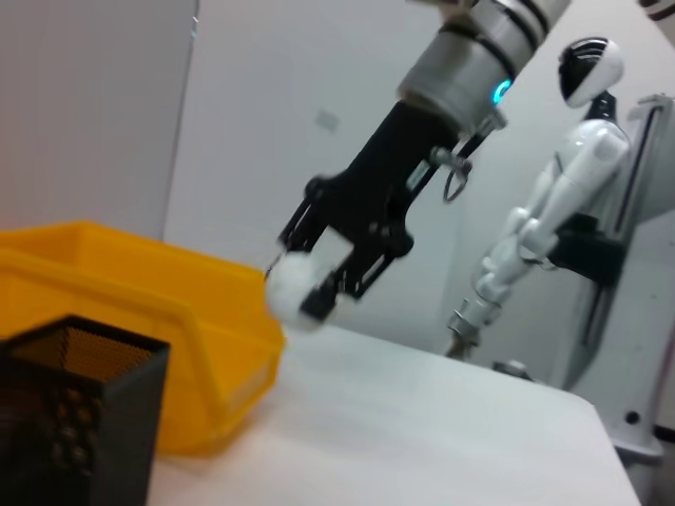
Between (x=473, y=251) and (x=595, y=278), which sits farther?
(x=473, y=251)

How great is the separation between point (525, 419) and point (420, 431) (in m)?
0.15

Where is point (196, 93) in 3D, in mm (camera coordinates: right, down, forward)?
(-177, -215, 853)

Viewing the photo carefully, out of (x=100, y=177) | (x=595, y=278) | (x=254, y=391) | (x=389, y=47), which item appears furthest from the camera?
(x=595, y=278)

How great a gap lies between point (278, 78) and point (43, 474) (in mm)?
614

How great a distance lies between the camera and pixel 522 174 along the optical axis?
9.141 feet

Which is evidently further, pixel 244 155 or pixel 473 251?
pixel 473 251

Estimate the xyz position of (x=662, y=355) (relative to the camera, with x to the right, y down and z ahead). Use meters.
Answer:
(1.008, 0.305, 1.970)

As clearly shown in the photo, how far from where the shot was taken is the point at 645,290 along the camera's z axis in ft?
6.42

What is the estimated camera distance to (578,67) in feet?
6.41

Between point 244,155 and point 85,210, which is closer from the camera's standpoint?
point 85,210

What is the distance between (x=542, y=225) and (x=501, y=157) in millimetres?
857

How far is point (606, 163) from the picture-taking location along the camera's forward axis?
2.02 metres

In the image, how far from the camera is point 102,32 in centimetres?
64.7

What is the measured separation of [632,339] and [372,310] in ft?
4.60

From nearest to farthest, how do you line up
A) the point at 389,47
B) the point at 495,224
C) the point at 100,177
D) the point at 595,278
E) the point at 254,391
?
the point at 254,391 < the point at 100,177 < the point at 389,47 < the point at 595,278 < the point at 495,224

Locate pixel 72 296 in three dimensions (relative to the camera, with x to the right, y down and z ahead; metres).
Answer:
(-0.182, 0.029, 0.457)

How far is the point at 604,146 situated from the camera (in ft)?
6.59

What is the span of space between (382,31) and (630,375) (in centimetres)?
160.0

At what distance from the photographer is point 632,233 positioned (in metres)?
2.03

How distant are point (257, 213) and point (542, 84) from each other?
2.19m

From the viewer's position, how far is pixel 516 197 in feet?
9.20

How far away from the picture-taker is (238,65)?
2.759 feet
